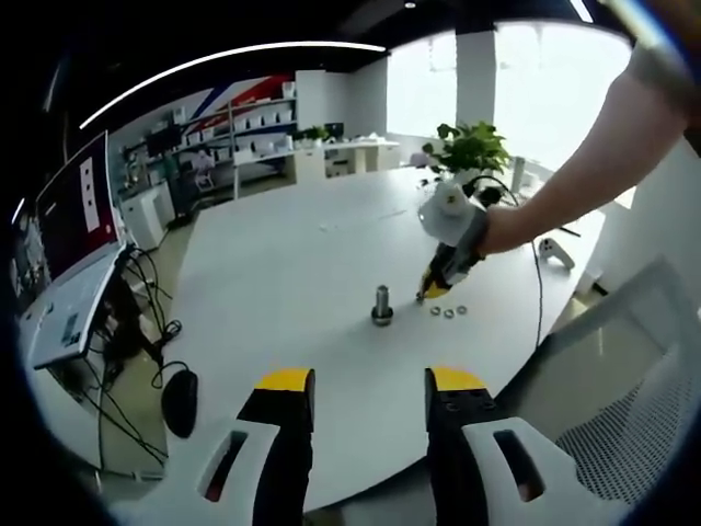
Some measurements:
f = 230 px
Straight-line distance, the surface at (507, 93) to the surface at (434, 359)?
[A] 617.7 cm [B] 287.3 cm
B
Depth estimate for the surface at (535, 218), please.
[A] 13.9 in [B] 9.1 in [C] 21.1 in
B
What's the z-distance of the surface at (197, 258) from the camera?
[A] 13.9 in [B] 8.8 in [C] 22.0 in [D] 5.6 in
C
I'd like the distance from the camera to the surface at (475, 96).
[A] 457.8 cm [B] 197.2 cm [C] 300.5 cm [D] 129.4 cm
B
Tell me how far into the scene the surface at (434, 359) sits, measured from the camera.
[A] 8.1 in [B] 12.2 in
B
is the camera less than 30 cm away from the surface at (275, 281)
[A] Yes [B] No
B
